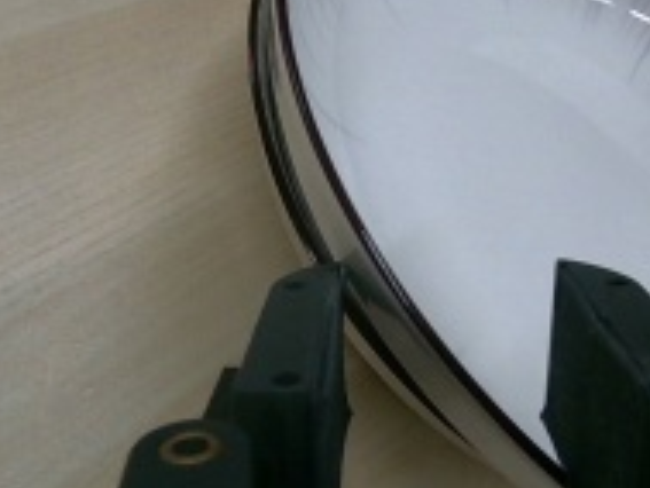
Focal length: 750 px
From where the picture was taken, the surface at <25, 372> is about 13.6 cm away.
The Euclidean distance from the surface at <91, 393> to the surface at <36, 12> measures 8.5 cm.
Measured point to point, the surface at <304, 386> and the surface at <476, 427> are 3.9 cm apart.
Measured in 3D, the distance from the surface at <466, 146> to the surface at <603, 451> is 11.8 cm.
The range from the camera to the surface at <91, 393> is 13.9 cm.
